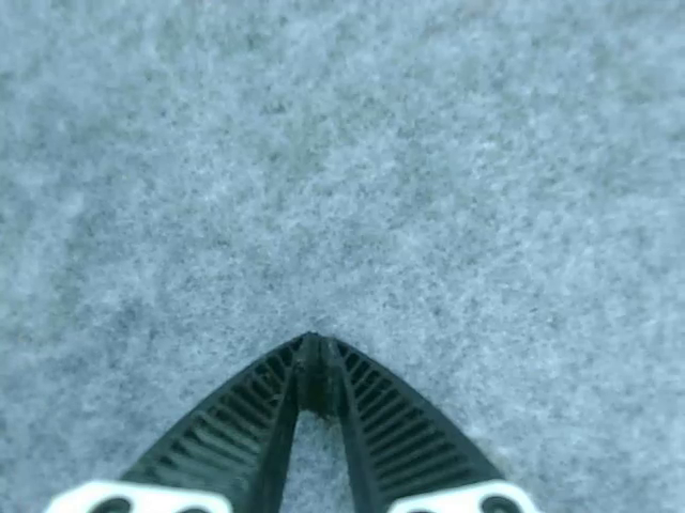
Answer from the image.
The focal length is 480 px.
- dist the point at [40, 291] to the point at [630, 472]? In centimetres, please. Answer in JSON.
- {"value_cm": 15.2}
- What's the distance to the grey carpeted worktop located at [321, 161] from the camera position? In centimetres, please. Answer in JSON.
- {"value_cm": 11.5}
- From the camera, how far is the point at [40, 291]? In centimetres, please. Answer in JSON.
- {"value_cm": 12.5}
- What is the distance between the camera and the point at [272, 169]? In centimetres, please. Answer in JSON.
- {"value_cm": 11.6}
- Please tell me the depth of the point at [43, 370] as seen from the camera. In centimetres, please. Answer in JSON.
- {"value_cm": 12.7}
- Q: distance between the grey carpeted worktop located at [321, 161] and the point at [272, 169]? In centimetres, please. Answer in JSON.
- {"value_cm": 1.2}
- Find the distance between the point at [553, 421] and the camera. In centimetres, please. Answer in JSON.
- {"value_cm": 11.4}
